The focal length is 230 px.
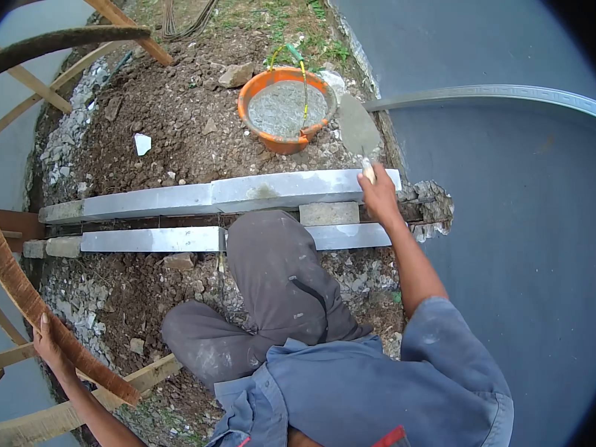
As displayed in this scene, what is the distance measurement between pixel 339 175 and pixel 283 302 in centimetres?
42.7

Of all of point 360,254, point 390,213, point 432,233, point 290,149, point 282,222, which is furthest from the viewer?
point 360,254

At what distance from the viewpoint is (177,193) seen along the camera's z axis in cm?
68.9

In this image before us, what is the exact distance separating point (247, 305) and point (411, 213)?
2.233ft

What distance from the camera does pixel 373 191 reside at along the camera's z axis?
0.45 meters

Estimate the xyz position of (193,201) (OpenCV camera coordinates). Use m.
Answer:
(-0.335, -0.075, 0.690)

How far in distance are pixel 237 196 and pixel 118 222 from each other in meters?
0.69

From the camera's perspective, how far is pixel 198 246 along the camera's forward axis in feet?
2.10

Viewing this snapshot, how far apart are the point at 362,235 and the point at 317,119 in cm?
38.3

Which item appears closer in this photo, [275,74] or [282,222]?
[282,222]

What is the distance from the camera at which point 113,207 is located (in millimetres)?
648

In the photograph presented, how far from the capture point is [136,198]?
2.169 feet

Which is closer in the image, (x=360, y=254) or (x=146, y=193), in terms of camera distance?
(x=146, y=193)

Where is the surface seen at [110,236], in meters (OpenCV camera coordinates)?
(-0.646, 0.035, 0.599)

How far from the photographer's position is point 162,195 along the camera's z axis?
683 mm

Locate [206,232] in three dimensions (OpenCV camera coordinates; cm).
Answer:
(-27.2, 2.4, 65.3)

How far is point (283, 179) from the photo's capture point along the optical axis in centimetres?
67.5

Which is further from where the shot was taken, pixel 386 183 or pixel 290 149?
pixel 290 149

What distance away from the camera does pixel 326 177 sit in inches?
26.92

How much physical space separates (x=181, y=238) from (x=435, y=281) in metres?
0.67

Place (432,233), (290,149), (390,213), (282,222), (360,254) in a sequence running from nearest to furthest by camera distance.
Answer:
(390,213), (282,222), (432,233), (290,149), (360,254)

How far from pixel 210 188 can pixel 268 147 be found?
24.9 cm

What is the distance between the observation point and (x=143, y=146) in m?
0.72
